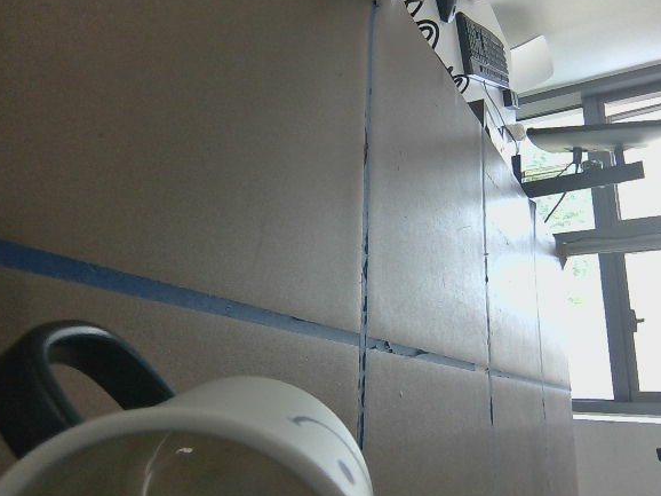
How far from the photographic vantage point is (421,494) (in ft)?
1.675

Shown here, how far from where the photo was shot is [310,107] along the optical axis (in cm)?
41.0

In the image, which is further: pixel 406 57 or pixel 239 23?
pixel 406 57

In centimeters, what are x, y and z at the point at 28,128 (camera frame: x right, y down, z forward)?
(-12.4, -4.9, 21.9)

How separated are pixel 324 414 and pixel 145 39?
21.8cm

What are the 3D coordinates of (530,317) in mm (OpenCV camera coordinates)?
(378, 132, 1004)

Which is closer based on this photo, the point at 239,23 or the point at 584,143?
the point at 239,23

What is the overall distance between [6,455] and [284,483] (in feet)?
0.352

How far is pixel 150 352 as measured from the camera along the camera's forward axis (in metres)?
0.260

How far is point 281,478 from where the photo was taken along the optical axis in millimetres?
182

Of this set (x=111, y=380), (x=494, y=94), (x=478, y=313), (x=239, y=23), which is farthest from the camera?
(x=494, y=94)

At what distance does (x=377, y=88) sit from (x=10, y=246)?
0.388 metres

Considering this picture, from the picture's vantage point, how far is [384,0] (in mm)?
555

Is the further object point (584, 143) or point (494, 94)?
point (494, 94)

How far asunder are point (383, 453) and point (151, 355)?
267 mm

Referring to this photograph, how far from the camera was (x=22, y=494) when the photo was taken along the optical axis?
4.26 inches

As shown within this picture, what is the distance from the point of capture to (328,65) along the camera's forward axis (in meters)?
0.441

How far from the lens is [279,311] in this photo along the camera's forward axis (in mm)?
350

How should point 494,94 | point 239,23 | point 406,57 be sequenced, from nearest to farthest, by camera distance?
point 239,23 < point 406,57 < point 494,94

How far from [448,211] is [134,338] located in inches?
19.20

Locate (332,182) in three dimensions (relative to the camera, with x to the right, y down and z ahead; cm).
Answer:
(0.1, -5.2, 42.5)

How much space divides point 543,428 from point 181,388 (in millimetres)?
923

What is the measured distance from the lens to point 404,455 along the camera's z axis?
0.487 m
